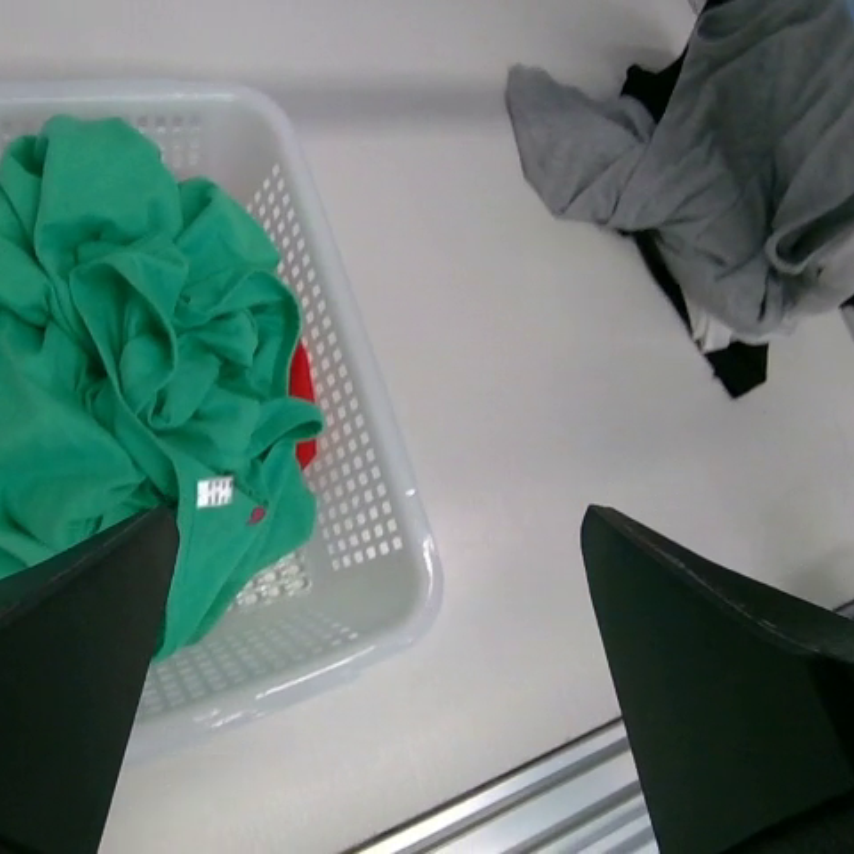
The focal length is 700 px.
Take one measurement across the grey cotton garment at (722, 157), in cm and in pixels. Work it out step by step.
True size ≈ 26.6 cm
Edge pixels: (688, 45), (776, 329)
Apparent size = √((776 − 688)² + (329 − 45)²) = 297 px
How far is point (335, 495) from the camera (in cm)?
43.3
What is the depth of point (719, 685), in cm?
8.9
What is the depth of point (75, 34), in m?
0.505
